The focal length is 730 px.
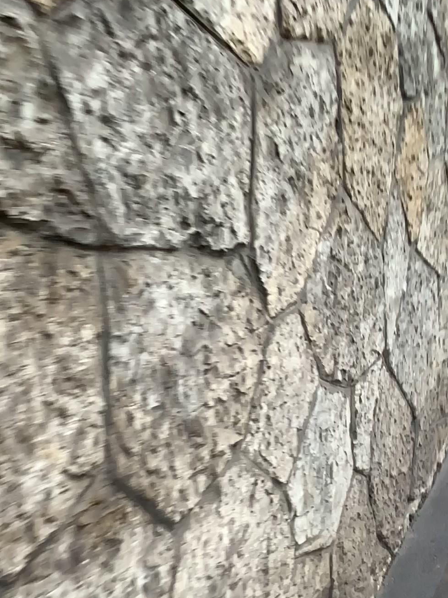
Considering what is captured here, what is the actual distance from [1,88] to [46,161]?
0.10 meters

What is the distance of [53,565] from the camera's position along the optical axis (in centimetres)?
91

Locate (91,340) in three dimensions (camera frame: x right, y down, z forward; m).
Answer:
(-0.18, 0.06, 0.98)

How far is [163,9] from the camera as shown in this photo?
3.69 feet

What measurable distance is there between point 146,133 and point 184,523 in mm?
617

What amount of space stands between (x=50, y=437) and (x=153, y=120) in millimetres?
498

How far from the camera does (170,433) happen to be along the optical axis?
1144 mm

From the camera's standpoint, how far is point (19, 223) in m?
0.87

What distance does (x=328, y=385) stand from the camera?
5.75 ft

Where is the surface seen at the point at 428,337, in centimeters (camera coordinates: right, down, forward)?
(70, 13, 253)

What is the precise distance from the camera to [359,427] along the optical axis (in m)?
1.94

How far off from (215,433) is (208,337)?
0.56 feet

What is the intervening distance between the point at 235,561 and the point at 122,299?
0.60m

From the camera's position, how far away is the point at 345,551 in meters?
1.87

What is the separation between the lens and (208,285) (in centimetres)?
126

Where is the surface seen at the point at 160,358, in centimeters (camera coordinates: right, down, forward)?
(-10, 9, 112)

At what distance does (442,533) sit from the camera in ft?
7.72
